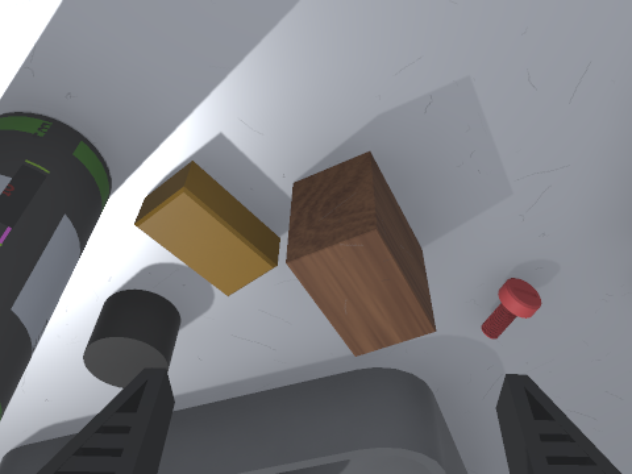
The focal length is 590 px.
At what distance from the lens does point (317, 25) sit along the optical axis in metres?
0.204

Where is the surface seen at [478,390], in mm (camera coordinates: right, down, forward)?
(93, 87, 335)

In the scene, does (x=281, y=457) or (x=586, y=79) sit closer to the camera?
(x=586, y=79)

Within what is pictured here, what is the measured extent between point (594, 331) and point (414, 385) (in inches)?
3.84

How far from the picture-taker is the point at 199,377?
33.2cm

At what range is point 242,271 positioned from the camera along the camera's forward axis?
0.251 m

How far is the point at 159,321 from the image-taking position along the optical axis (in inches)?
11.07

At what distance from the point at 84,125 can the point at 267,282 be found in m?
0.106

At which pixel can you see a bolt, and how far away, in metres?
(512, 306), 0.266 metres

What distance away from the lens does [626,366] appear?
0.319m

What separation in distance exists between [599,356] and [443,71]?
192 mm

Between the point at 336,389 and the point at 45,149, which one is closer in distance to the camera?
the point at 45,149

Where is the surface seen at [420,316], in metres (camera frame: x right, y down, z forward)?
(0.040, 0.030, 0.224)

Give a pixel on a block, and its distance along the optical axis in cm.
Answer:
[358, 256], 20.5 cm

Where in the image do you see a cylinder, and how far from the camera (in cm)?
(132, 336), 26.7 cm

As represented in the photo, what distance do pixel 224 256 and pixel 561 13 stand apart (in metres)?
0.154

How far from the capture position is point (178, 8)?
0.663 ft

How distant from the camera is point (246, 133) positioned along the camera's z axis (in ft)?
0.762

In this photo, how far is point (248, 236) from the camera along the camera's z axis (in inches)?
9.59
